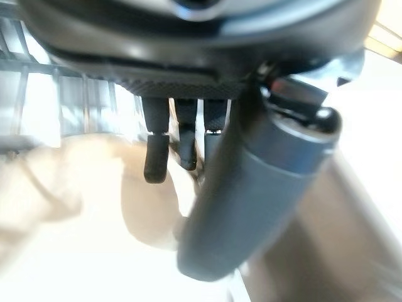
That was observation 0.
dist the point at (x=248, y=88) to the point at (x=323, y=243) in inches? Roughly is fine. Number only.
9
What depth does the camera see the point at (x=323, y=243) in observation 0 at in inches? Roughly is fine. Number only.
9
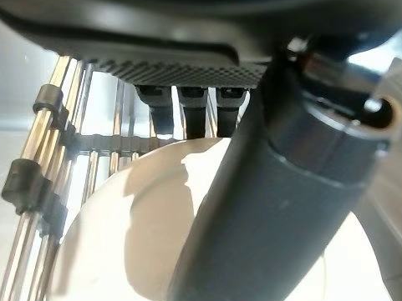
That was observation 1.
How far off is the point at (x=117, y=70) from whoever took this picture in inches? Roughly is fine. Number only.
3
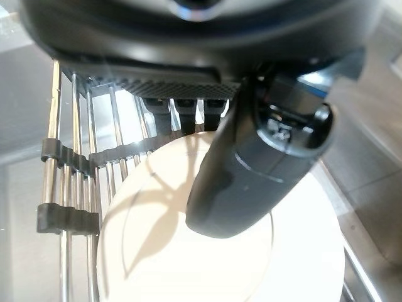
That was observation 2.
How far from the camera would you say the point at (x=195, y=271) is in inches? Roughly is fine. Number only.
5
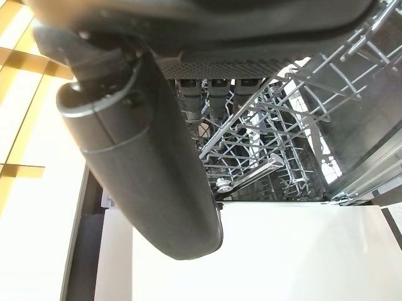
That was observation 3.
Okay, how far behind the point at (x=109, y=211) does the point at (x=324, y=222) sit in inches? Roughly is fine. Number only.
7
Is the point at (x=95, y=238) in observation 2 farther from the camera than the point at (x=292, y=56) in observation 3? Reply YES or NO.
YES
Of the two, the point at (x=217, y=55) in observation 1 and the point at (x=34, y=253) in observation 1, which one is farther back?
point at (x=34, y=253) in observation 1
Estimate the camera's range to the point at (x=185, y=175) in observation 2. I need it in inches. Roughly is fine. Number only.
6
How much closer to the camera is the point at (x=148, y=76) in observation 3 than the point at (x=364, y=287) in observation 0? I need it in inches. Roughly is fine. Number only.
5
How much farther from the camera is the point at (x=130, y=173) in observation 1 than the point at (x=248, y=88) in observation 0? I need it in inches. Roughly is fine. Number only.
4
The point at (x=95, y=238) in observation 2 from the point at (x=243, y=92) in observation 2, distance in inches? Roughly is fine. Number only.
6
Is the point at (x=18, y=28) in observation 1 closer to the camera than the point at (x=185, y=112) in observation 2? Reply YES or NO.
YES
